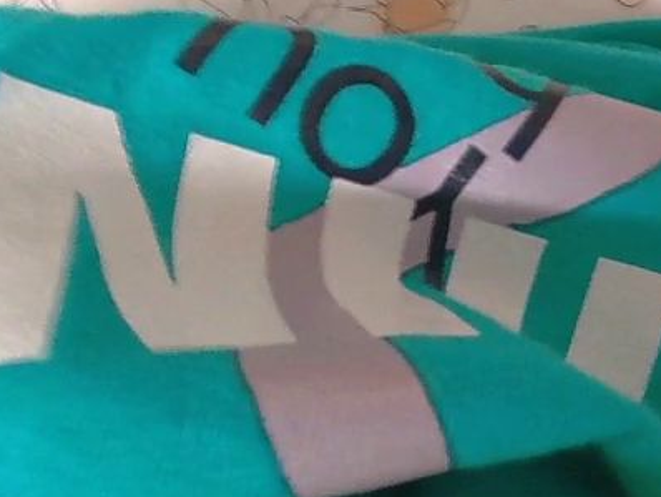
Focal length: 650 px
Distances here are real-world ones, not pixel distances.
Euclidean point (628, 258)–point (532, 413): 2.7cm
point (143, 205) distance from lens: 6.7cm
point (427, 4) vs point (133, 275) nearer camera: point (133, 275)
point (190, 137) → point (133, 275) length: 1.7cm
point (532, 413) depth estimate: 5.5cm
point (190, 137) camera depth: 7.1cm
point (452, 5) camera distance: 15.0cm
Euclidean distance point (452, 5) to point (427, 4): 0.6cm
